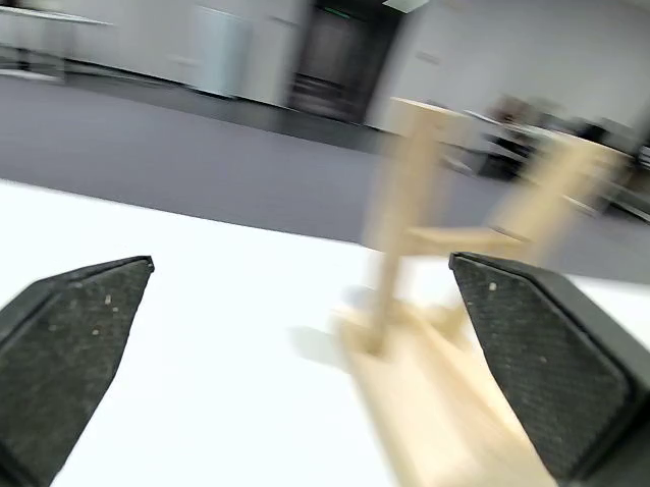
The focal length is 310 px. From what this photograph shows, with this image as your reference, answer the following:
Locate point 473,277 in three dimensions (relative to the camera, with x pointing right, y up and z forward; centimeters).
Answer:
(4.2, -1.0, 8.8)

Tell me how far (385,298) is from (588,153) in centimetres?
19.1

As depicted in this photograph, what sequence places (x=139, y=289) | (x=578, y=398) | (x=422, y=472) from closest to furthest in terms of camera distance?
(x=578, y=398) < (x=139, y=289) < (x=422, y=472)

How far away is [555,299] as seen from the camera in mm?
62

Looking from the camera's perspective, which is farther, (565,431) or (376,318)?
(376,318)

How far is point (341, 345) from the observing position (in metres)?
0.33

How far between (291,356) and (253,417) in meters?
0.07

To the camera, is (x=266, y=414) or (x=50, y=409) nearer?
(x=50, y=409)

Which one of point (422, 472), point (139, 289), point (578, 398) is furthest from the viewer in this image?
point (422, 472)

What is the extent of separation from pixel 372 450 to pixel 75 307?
24.4 centimetres

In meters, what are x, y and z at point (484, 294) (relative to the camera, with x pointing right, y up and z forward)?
(0.043, -0.014, 0.083)

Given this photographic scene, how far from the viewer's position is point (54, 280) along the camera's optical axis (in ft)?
0.21

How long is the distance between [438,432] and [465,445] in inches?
0.85

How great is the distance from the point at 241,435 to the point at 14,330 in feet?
0.72

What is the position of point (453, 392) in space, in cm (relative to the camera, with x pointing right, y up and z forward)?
(12.0, -13.9, 28.5)

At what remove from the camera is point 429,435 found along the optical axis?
0.25 metres

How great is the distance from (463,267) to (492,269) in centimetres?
1.3

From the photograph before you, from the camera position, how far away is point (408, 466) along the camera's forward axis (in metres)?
0.22

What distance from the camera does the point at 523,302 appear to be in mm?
68

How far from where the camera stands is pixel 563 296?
0.06 m

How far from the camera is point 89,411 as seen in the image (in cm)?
7.0

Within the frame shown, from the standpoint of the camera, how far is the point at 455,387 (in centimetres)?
29.0
